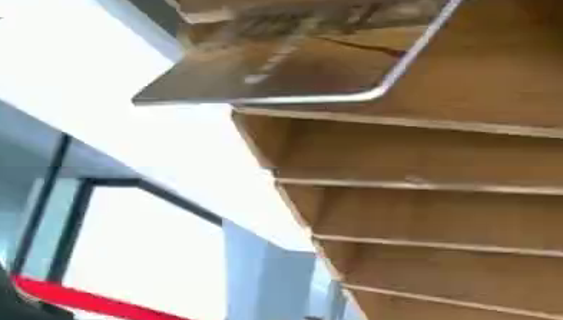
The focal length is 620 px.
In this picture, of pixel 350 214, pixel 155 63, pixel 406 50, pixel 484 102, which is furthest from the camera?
pixel 155 63

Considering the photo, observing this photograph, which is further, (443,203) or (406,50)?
(443,203)

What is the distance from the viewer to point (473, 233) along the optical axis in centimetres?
16.6

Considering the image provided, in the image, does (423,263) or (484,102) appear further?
(423,263)

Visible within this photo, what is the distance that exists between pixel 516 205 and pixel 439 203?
0.023m

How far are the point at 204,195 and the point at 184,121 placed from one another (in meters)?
0.210

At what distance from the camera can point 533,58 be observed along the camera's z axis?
13.5cm

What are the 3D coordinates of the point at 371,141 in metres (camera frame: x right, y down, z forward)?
(0.025, -0.005, 0.170)

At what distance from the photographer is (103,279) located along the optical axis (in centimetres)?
372.8

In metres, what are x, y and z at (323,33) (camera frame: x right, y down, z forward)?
(0.008, -0.024, 0.119)

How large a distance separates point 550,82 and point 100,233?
3905 millimetres

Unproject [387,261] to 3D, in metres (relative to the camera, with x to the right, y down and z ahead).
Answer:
(0.036, 0.034, 0.204)

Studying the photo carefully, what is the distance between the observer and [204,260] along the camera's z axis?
13.634ft

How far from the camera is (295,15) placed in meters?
0.133

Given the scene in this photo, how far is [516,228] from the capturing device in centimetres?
15.9

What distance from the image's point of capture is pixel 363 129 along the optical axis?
0.571 ft

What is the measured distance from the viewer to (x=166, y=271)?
3.941m

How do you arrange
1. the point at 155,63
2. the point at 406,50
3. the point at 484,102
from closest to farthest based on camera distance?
the point at 406,50 → the point at 484,102 → the point at 155,63

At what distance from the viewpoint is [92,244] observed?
12.559 feet

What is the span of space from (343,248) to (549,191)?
88mm

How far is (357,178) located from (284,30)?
0.053 m

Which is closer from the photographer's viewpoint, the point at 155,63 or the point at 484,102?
the point at 484,102
